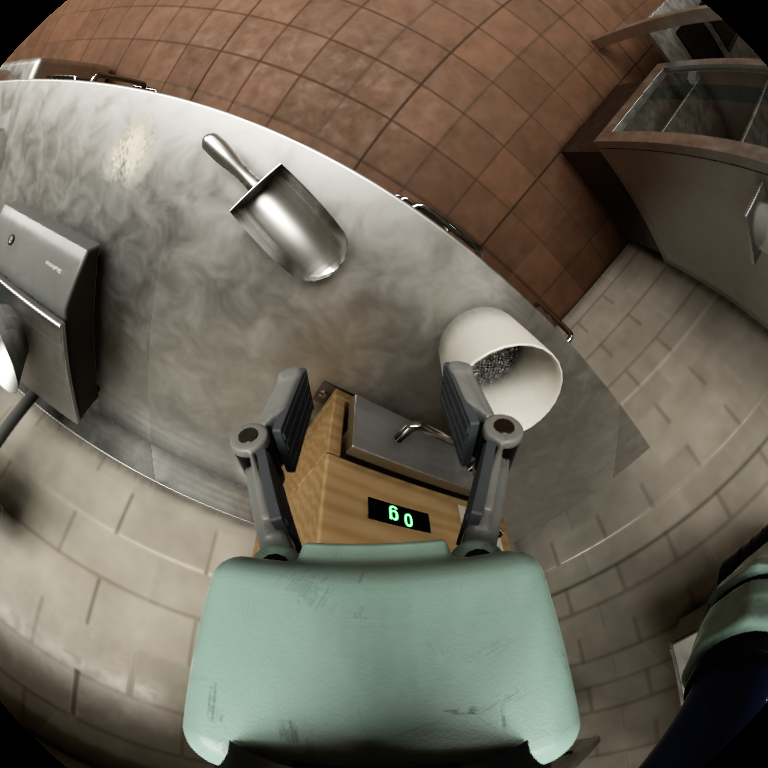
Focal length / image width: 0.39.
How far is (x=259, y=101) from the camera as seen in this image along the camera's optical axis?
70.2 centimetres

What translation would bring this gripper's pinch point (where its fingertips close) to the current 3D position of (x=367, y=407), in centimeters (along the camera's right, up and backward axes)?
(-1.9, -2.5, -27.1)

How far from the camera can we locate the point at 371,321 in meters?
0.373

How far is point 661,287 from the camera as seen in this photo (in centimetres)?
83.4

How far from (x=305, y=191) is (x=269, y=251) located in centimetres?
7.4

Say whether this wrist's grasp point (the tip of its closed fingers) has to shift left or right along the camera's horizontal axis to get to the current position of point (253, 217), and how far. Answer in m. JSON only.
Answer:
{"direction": "left", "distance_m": 0.137}

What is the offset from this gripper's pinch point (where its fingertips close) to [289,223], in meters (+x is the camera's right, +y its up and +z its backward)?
(-0.101, 0.184, -0.152)

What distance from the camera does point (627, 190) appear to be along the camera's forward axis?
0.660 metres

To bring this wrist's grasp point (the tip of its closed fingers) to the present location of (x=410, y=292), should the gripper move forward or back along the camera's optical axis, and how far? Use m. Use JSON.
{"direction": "forward", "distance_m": 0.214}

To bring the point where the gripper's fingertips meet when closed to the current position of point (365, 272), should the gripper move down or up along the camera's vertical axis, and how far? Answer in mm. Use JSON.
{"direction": "up", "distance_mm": 137}

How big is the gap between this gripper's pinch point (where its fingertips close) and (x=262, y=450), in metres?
0.059

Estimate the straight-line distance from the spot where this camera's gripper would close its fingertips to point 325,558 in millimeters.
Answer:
87

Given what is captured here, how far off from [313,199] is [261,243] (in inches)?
2.78

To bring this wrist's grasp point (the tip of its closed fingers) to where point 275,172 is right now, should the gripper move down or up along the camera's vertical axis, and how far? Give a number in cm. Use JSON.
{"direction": "up", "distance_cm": 22.3}

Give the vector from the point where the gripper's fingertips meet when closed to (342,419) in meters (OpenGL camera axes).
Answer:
(-0.051, -0.040, -0.255)

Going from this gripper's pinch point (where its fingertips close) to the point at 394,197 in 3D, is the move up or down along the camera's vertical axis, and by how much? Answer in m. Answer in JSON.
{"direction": "up", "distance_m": 0.207}

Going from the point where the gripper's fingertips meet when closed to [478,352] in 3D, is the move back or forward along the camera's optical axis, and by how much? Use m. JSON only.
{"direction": "forward", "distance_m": 0.150}

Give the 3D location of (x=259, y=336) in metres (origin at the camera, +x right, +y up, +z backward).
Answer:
(-0.168, 0.064, -0.378)

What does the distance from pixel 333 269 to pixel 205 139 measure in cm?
21.3

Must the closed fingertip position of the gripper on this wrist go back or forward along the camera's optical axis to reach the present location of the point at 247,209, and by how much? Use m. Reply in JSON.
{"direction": "forward", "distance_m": 0.125}
